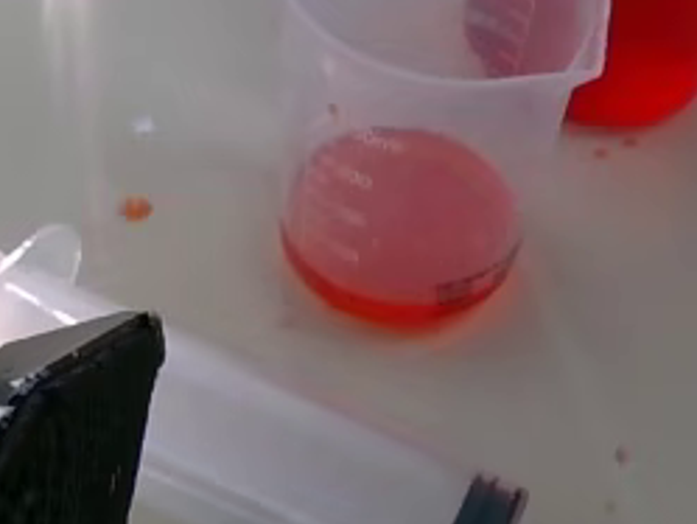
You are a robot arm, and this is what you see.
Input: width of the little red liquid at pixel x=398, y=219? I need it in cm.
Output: roughly 6.0cm
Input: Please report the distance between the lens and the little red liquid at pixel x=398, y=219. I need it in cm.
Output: roughly 26.3cm
